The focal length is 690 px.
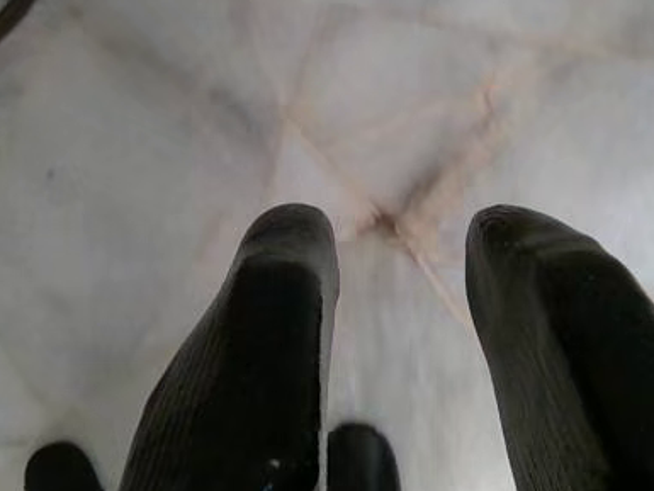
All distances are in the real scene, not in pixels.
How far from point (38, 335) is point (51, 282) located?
0.181ft

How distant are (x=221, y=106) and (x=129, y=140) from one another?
0.356 feet

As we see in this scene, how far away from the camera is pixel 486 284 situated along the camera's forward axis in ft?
0.312

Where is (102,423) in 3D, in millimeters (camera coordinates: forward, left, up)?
(691, 223, -175)

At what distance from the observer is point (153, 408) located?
66mm

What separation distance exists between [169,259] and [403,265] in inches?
9.42

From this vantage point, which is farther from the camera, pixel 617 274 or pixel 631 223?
pixel 631 223

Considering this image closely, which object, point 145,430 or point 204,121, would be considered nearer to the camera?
point 145,430

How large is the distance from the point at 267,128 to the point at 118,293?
23.1 cm

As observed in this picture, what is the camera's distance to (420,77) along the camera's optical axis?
27.74 inches

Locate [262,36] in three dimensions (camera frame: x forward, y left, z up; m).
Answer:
(0.735, 0.071, 0.231)

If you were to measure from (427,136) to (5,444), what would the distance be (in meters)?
0.526

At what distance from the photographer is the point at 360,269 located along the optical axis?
684 mm

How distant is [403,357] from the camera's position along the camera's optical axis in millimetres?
666

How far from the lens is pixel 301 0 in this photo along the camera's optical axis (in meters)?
0.735

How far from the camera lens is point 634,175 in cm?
66.8

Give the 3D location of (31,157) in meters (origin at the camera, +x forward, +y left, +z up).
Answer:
(0.751, 0.332, 0.100)

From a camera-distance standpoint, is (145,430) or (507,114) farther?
(507,114)

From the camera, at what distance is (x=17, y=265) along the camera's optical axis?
72.6 cm

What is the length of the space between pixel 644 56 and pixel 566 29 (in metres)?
0.080

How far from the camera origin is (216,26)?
74.7cm
